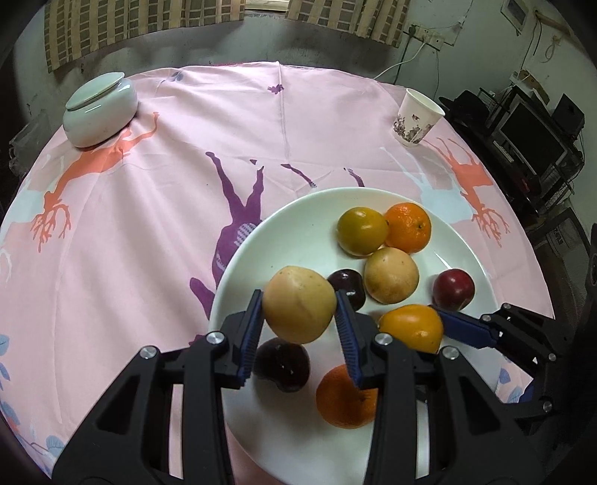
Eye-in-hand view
### The spot at pixel (234, 76) vs the spot at pixel (337, 211): is the first one nearer the camera? Return a boolean.
False

### Report the depth value at the spot at pixel (118, 122). Use millimeters. Digits only.
229

### Check: the spot at pixel (438, 68) nearer than 400 millimeters to camera? Return a boolean.
False

### Which of the spot at pixel (309, 109) and the spot at pixel (326, 214) is at the front, depth-wise?
spot at pixel (326, 214)

### What's the camera depth reading for the spot at pixel (145, 293), in millimeters? Digits only.
147

### Kindly provide the distance between the spot at pixel (234, 76) and the spot at pixel (337, 211). Use millimeters. Digits only.
363

